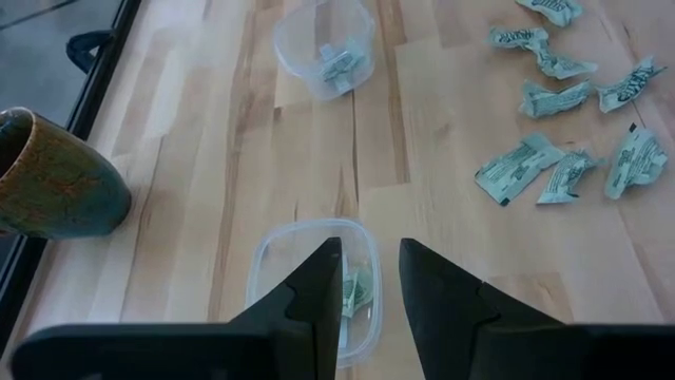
Between the point at (83, 44) and the point at (239, 61), the one that lies farther from the camera is the point at (83, 44).
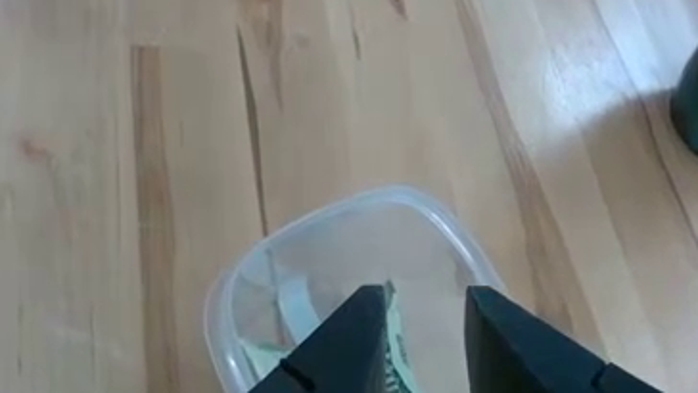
Between the point at (675, 361) and the point at (152, 152), the one that lies farther from the camera is the point at (675, 361).
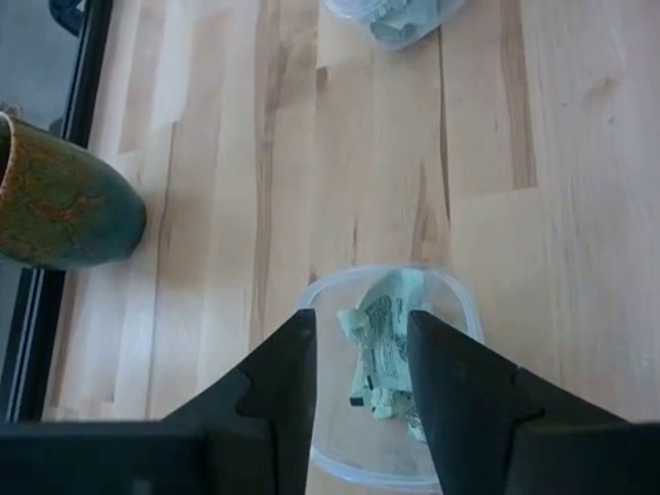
Between the point at (120, 433) and the point at (542, 211), the one that lies farther from the camera is the point at (542, 211).
